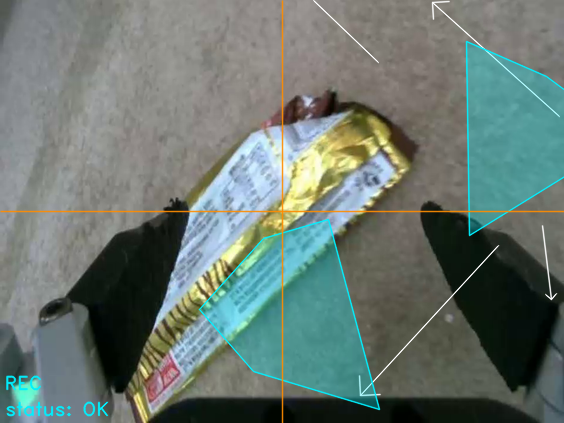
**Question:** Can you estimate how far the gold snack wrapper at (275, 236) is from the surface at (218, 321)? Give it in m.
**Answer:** Around 0.053 m

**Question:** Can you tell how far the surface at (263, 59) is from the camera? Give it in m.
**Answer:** Around 0.185 m

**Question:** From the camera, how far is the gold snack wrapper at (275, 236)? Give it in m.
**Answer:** Around 0.148 m

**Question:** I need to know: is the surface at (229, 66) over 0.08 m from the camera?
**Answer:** Yep

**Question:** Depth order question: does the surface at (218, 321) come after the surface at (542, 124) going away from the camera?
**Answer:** Yep

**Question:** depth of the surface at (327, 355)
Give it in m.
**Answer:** Around 0.149 m

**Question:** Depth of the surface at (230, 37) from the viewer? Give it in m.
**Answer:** Around 0.197 m

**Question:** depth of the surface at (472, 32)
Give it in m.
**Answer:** Around 0.141 m

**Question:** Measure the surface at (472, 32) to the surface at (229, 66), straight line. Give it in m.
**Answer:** Around 0.141 m

